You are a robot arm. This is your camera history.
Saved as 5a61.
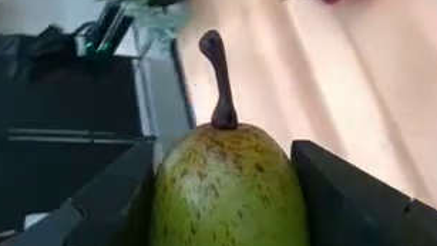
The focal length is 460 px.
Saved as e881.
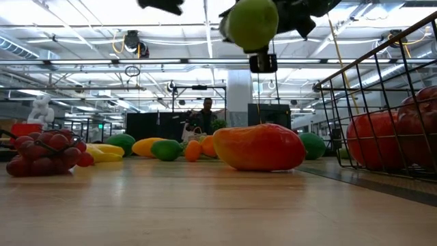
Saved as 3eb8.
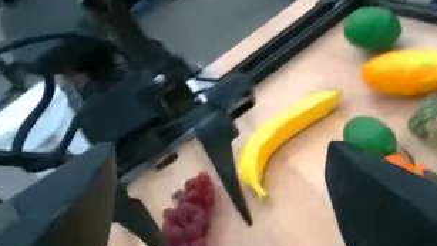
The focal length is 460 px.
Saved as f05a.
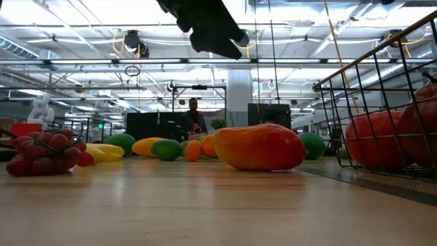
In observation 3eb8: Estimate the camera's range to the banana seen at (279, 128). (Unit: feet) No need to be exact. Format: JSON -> {"answer_ft": 2}
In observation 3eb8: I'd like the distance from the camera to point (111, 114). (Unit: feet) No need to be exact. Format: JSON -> {"answer_ft": 1}
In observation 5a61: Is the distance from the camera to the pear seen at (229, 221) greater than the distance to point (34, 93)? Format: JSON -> {"answer": false}
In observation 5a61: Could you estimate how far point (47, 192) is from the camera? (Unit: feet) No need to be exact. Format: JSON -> {"answer_ft": 7}
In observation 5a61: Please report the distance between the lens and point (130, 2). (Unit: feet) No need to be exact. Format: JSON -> {"answer_ft": 2}
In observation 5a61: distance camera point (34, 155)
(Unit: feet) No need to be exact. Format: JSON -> {"answer_ft": 7}
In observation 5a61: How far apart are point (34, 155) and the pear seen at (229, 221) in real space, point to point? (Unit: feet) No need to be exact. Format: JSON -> {"answer_ft": 7}
